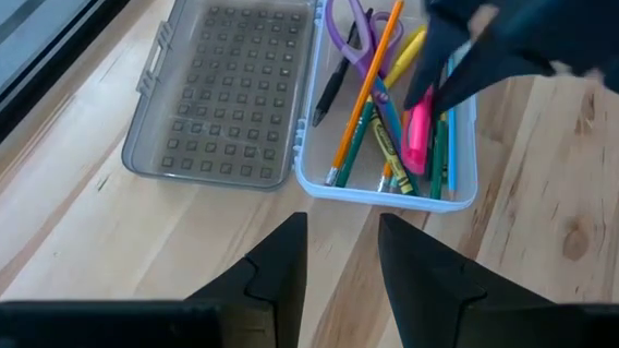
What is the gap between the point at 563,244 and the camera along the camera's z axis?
269mm

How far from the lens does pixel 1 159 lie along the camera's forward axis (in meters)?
0.31

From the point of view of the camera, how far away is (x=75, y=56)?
0.34m

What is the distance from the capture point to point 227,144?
30.5 cm

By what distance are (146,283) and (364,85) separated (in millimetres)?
233

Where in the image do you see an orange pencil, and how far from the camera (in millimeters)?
(367,86), 297 millimeters

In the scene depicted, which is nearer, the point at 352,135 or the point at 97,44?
the point at 352,135

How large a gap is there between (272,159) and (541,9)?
208 mm

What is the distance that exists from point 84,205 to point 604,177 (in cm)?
43.2

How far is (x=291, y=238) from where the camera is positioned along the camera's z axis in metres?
0.09

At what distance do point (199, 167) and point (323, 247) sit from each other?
0.12 metres

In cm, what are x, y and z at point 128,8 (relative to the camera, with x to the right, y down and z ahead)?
(-19.0, -17.4, 37.0)

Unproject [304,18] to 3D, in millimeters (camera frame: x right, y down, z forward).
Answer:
(-5, -157, 354)

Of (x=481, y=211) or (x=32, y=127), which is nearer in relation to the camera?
(x=481, y=211)

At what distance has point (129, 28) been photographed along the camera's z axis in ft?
1.18

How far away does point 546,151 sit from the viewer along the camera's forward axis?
29.8 centimetres

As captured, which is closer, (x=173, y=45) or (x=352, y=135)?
(x=352, y=135)

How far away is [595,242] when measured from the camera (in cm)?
26.8
